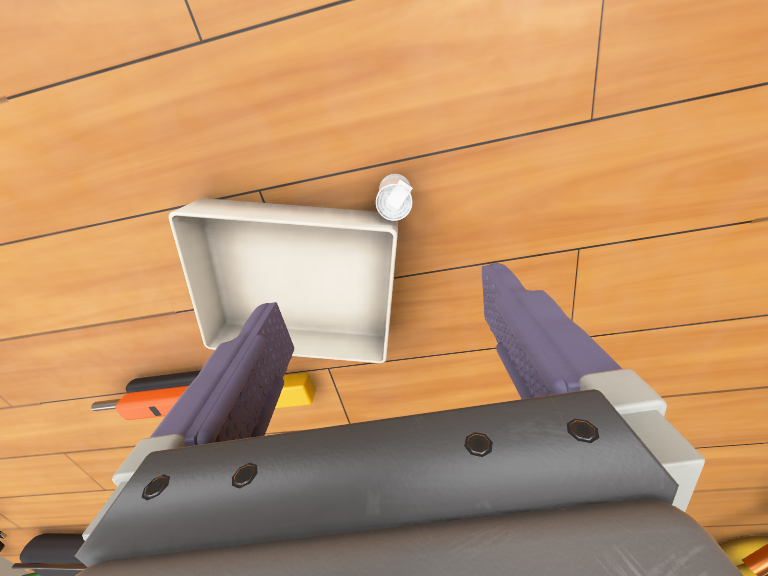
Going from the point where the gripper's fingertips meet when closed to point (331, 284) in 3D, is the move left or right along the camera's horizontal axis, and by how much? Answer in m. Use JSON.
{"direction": "left", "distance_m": 0.063}

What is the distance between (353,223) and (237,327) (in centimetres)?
23.0

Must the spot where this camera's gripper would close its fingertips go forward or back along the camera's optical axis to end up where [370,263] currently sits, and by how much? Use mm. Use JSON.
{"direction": "forward", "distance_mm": 222}

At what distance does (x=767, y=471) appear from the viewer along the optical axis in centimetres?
53.6

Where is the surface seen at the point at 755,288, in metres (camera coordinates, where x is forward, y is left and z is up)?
(0.372, -0.431, -0.001)

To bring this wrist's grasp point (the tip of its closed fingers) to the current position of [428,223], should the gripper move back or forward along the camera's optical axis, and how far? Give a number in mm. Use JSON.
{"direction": "forward", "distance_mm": 200}

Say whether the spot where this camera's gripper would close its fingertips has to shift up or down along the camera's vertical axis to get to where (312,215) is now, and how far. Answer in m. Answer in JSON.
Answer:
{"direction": "up", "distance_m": 0.083}

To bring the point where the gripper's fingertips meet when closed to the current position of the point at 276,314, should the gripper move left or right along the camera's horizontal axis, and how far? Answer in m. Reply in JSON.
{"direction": "left", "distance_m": 0.049}

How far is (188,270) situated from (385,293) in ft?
0.71

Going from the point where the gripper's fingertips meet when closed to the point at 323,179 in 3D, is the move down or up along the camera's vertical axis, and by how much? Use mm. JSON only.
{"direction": "up", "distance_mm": 124}

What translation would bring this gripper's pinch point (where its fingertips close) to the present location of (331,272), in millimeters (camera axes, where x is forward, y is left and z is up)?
(230, 62, 29)

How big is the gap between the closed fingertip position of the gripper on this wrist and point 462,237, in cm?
23.4

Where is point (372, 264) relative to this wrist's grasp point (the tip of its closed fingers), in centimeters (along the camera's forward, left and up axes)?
(22.2, 1.3, 3.8)

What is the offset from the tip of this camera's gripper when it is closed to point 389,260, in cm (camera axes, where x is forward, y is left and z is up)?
(21.8, -0.7, 4.2)

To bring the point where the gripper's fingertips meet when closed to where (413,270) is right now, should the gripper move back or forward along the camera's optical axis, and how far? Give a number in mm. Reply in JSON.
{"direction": "forward", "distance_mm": 229}

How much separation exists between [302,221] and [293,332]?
0.17 meters

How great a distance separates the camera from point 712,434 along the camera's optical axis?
19.62 inches

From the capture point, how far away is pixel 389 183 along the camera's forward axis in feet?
0.97

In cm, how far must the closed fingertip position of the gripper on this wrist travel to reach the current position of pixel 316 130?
23.7

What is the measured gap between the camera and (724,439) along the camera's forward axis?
503mm
